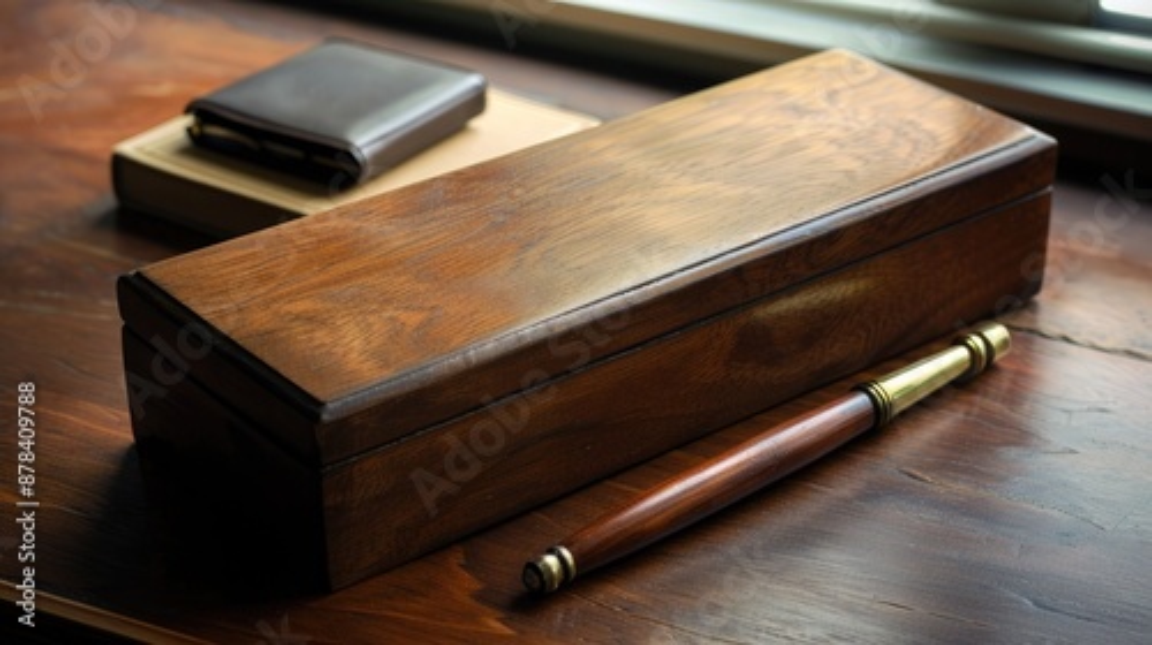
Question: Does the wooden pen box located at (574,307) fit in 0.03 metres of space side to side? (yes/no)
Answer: no

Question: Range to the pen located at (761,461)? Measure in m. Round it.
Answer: 0.65 metres

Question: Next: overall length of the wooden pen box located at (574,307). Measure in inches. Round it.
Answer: 9 inches

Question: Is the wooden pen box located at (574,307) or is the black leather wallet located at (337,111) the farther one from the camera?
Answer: the black leather wallet

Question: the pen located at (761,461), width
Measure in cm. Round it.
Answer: 1 centimetre

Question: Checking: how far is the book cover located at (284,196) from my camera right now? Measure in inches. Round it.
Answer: 30 inches

